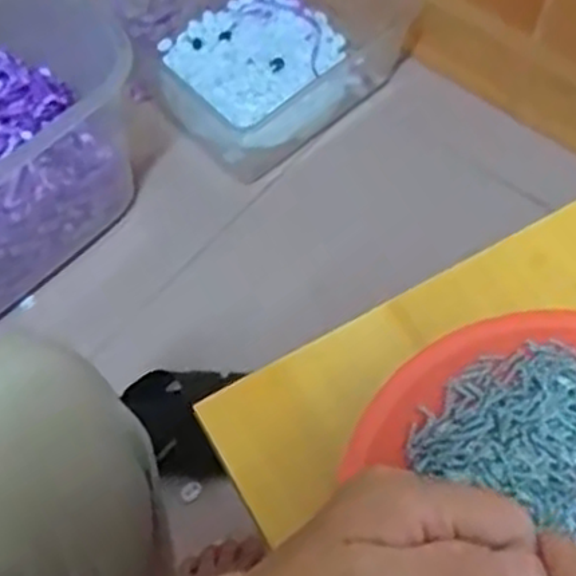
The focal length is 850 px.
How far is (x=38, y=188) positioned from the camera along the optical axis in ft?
3.053

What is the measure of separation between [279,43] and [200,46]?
0.109 m

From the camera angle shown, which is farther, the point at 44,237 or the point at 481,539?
the point at 44,237

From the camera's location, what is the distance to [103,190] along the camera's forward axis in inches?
39.36

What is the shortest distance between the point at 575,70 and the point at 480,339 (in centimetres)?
72.9

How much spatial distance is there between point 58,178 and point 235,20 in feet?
1.234

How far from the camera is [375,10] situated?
124.2 cm

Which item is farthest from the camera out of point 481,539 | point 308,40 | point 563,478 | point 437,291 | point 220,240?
point 308,40

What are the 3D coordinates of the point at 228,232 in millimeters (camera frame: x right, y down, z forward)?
(-73, -68, 1037)

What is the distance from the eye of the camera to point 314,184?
105.7cm

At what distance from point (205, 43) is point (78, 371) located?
833 millimetres

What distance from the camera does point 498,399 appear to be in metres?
0.371

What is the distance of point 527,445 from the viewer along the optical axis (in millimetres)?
364

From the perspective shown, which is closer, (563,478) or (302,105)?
(563,478)

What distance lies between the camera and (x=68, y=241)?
0.950m

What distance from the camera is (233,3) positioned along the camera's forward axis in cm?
118.4

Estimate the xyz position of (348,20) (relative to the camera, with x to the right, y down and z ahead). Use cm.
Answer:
(9.2, -40.5, 127.1)

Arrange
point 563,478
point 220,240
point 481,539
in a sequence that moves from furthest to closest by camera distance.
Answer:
1. point 220,240
2. point 563,478
3. point 481,539

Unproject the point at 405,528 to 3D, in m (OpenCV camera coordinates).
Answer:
(0.034, 0.069, 0.254)

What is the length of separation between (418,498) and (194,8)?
1060 millimetres

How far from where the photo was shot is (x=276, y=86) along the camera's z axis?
3.630 ft

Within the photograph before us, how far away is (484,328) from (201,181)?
714mm

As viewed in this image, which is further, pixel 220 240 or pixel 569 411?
pixel 220 240
